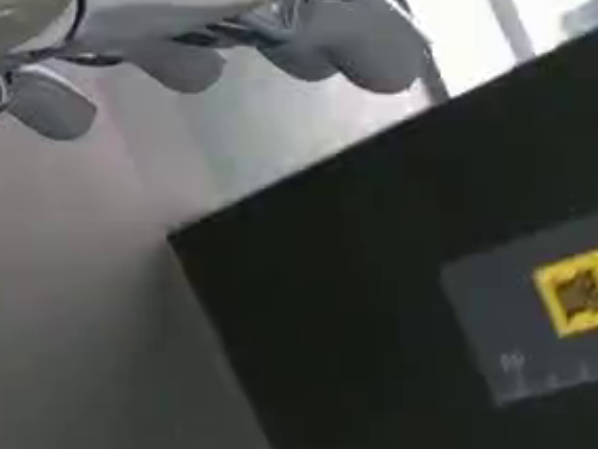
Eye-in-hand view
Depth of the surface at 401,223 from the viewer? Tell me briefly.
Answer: Close to 0.286m.
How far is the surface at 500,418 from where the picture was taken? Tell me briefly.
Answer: It's roughly 0.287m from the lens.
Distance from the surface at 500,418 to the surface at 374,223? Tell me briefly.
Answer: My estimate is 0.073m.
